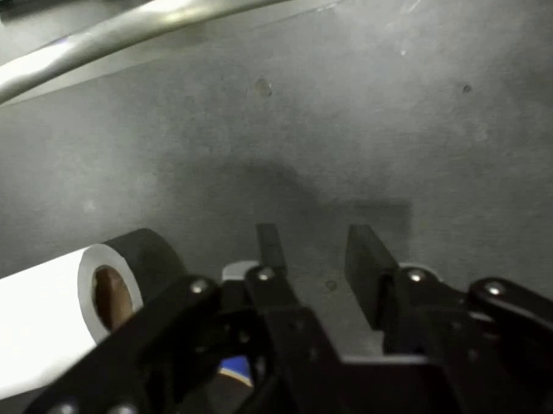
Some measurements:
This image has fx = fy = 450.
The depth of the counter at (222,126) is 249 millimetres.
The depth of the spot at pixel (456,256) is 248 millimetres.
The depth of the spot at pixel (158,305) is 108 millimetres.
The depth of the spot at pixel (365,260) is 153 millimetres.
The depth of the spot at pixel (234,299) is 121 millimetres.
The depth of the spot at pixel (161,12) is 321 millimetres.
